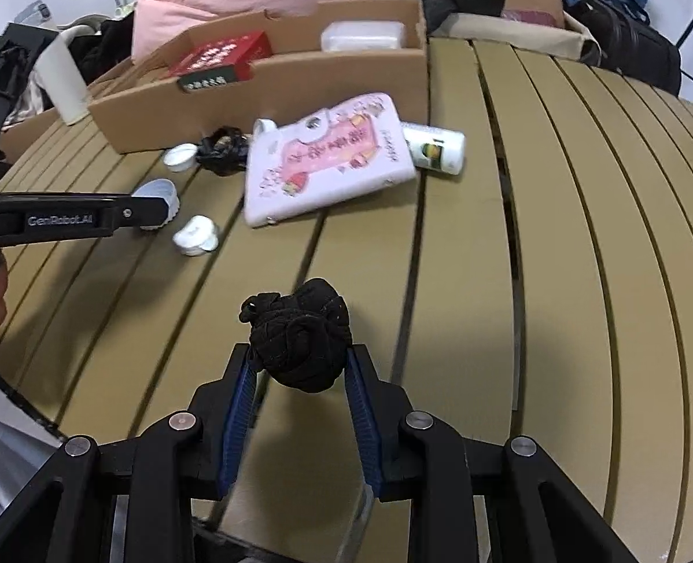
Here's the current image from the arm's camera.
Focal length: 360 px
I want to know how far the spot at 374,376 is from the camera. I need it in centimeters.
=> Around 9.9 centimeters
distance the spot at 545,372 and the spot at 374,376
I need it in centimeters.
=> Around 9.9 centimeters
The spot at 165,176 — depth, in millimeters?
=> Around 259 millimeters
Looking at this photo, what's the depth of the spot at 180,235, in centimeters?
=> Around 20.4 centimeters
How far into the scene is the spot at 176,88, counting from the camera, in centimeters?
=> Around 22.5 centimeters
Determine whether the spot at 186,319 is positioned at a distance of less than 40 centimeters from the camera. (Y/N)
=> Y
